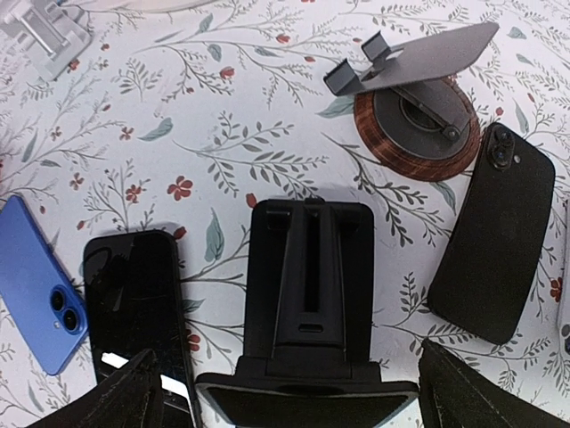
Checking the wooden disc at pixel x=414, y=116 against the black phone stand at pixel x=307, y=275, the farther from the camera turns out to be the wooden disc.
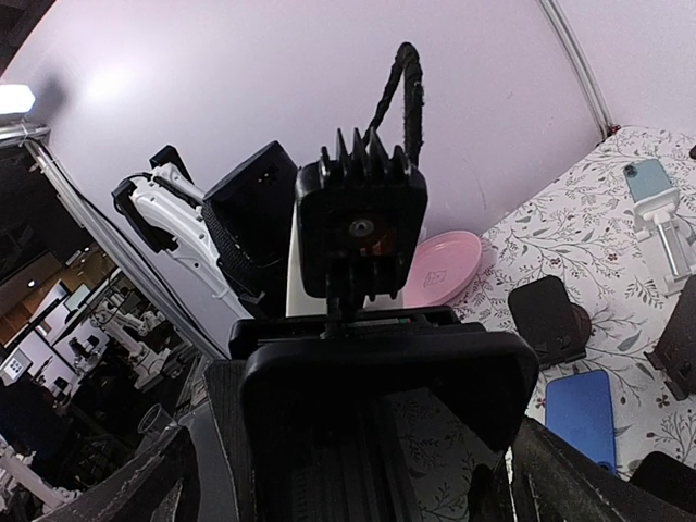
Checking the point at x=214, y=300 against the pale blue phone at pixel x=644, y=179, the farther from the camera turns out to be the point at x=214, y=300.
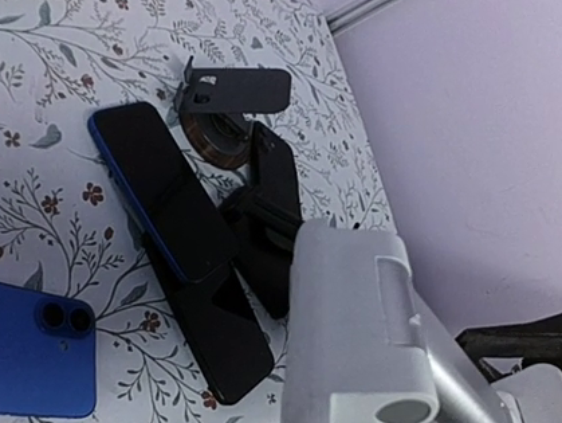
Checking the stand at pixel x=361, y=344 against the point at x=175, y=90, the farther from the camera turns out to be the point at x=175, y=90.
